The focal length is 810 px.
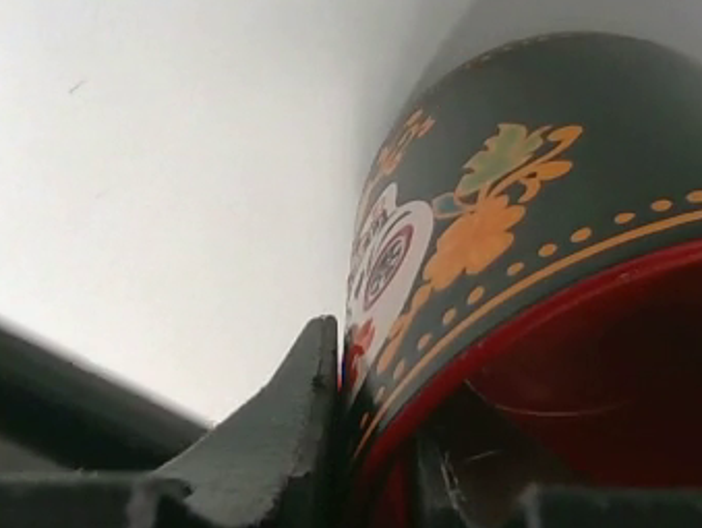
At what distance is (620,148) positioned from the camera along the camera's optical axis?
0.348ft

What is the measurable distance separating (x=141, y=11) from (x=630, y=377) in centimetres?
14.4

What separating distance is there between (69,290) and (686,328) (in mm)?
167

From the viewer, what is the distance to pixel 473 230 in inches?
4.24

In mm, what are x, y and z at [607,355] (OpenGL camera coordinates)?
(59, -21, -185)

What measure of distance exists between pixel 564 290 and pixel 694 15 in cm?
12.1

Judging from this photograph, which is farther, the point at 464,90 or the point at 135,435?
the point at 135,435

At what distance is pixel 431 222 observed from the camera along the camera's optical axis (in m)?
0.120

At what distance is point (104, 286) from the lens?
0.234 m

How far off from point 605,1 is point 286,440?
5.27 inches

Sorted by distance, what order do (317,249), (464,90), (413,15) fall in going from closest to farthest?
(464,90) < (413,15) < (317,249)

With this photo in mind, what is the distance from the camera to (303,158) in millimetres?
207

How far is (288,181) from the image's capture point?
0.691 feet

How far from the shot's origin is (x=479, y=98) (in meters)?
0.154

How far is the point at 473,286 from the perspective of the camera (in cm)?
9.6

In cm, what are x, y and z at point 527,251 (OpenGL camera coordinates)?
(2.1, 0.2, -9.5)

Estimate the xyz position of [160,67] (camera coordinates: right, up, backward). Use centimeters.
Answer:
(-4.7, 4.8, -20.0)

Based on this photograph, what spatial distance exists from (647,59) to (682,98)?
1.45 inches

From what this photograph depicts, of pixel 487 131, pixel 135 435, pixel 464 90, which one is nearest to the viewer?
pixel 487 131

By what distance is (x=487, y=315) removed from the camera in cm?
8.9

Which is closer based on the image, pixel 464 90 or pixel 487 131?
pixel 487 131

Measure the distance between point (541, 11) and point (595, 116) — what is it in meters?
0.072

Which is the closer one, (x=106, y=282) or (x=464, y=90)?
(x=464, y=90)
